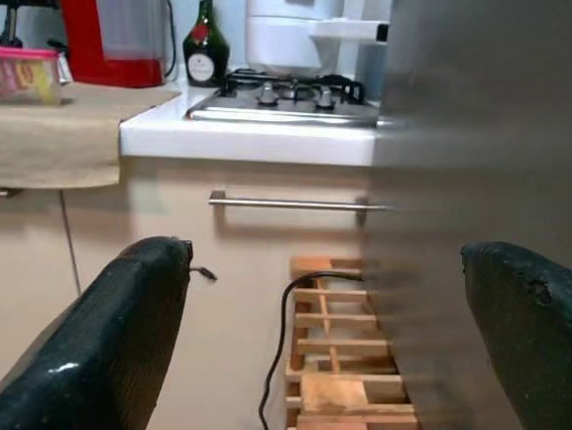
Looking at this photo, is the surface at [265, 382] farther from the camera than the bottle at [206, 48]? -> no
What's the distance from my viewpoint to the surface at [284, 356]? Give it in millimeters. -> 562 mm
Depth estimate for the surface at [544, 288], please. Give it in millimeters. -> 70 mm
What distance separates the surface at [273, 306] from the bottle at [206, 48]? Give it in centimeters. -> 55.5 cm
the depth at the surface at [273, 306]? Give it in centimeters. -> 53.8 cm
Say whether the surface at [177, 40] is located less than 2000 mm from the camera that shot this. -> yes
